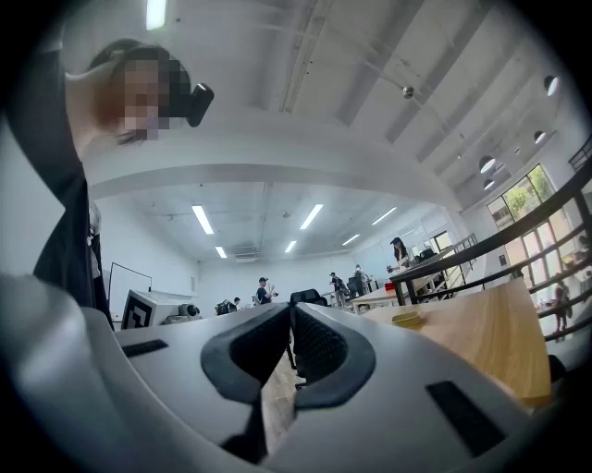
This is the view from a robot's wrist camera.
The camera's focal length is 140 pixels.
Between the spot at (x=229, y=155) and the spot at (x=283, y=274), the object deeper in the scene is the spot at (x=283, y=274).
The scene depth at the spot at (x=312, y=237) is 629 centimetres.
The distance between the camera and the spot at (x=351, y=115) comes out to 196 centimetres.
